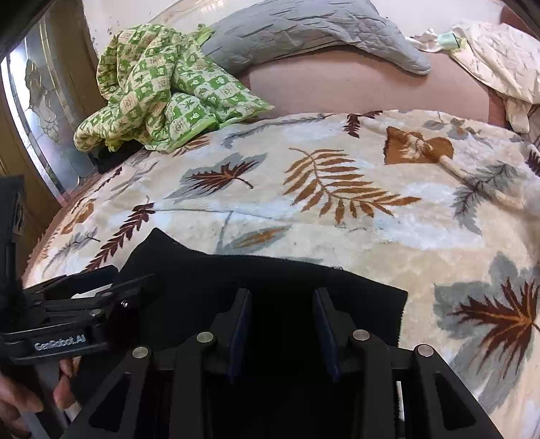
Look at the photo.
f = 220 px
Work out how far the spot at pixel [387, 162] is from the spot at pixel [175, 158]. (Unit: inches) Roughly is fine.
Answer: 15 inches
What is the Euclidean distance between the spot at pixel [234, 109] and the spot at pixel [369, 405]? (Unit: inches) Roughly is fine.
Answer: 20 inches
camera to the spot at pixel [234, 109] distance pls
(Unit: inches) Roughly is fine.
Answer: 18 inches
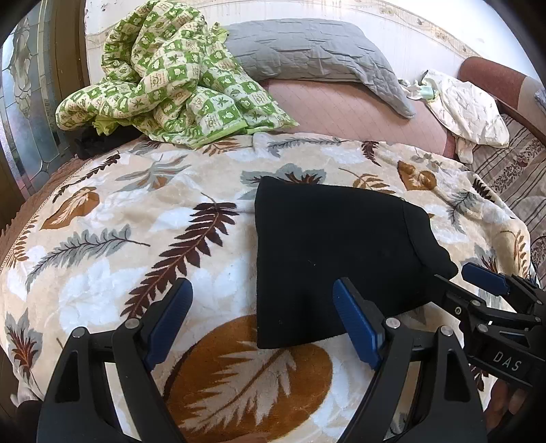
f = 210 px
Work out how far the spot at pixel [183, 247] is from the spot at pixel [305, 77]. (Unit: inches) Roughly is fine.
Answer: 21 inches
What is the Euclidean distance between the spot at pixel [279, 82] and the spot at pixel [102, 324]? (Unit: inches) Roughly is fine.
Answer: 25 inches
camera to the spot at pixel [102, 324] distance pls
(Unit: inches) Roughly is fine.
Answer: 6 inches
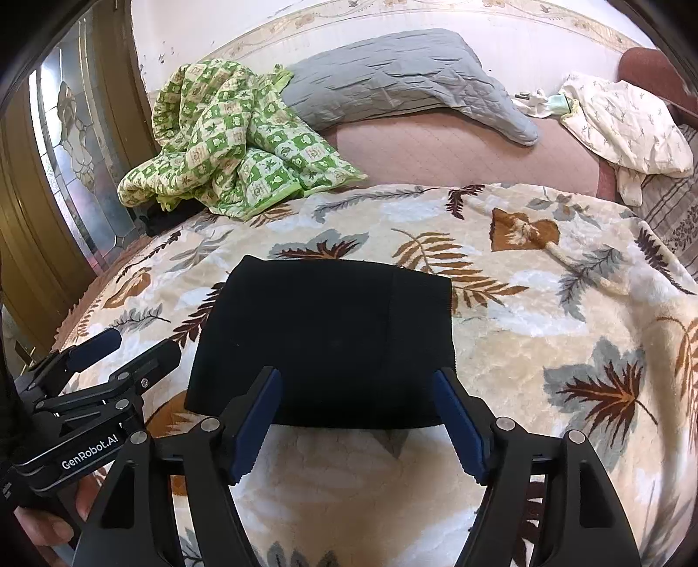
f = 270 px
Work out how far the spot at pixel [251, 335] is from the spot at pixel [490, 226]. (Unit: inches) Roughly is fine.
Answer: 14 inches
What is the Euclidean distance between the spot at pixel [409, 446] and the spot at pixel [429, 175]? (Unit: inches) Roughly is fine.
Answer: 21 inches
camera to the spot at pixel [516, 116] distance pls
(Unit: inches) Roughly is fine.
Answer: 14 inches
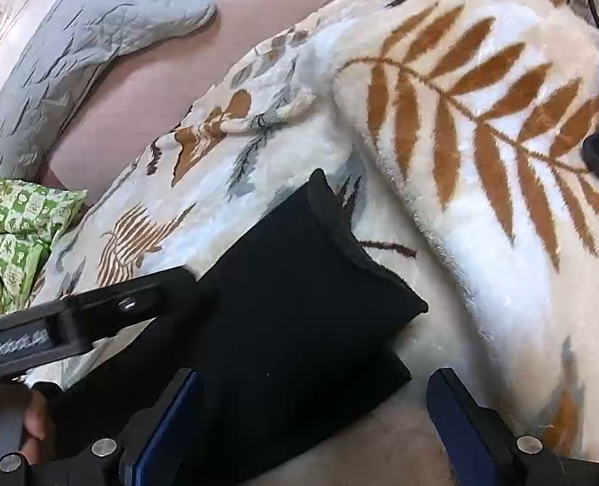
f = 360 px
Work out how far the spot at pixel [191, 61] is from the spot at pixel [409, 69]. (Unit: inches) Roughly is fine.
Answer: 19 inches
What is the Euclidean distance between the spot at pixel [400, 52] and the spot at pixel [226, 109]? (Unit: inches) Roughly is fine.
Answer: 11 inches
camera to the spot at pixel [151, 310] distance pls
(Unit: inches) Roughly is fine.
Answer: 5 inches
